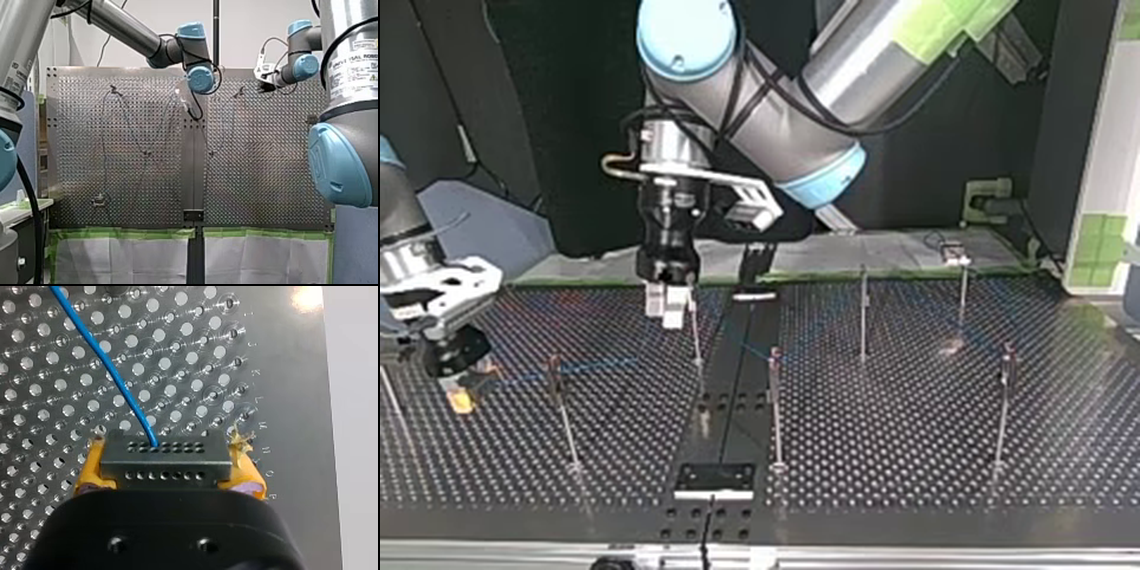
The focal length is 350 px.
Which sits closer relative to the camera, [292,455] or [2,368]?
[2,368]

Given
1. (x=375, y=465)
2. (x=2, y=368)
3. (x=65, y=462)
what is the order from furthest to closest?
(x=375, y=465) → (x=65, y=462) → (x=2, y=368)

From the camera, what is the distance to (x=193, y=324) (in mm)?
279

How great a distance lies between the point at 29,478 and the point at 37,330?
0.122 meters

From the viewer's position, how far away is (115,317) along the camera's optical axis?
27.8 cm

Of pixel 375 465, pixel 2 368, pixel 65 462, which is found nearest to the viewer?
pixel 2 368

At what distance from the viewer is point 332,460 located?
1.026 ft

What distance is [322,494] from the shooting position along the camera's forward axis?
32.2 cm

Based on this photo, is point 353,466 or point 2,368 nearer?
point 2,368

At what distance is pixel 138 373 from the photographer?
29.0 cm

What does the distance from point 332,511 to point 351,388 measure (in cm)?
11.0

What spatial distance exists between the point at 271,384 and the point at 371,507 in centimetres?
15.7

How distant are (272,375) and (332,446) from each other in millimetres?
82

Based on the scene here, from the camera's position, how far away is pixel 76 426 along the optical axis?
0.945 ft

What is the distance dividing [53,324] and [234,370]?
14.5 centimetres

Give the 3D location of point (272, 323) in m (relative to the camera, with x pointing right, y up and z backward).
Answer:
(0.063, 0.079, -0.279)

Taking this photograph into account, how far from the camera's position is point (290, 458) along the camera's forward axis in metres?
0.311

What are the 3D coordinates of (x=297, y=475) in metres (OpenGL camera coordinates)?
(0.094, -0.042, -0.316)

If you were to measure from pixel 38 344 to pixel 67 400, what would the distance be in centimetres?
4.7

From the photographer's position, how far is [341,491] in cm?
33.2

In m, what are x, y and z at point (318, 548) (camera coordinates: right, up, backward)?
(0.119, -0.111, -0.336)

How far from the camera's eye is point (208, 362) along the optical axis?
0.287 m

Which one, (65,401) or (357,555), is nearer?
(65,401)
